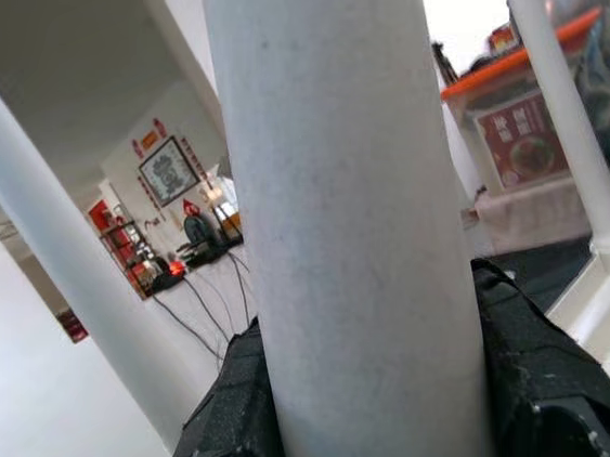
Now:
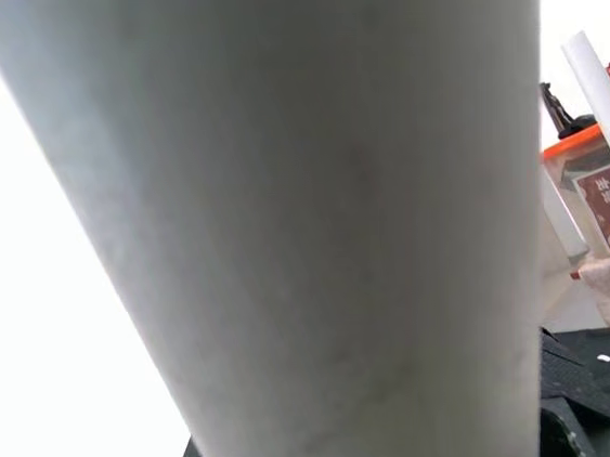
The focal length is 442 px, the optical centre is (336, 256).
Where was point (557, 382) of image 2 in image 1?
on the gripper
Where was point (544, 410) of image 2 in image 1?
on the gripper
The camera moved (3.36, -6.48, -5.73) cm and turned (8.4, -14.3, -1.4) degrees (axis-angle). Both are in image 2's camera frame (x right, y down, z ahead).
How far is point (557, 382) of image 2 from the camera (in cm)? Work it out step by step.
Same point in image 1: it moves with the camera, so can't triangulate
Depth by eye ≈ 7.2 cm
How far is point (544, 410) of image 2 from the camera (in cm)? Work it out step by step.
Same point in image 1: it moves with the camera, so can't triangulate
Depth by eye ≈ 6.9 cm
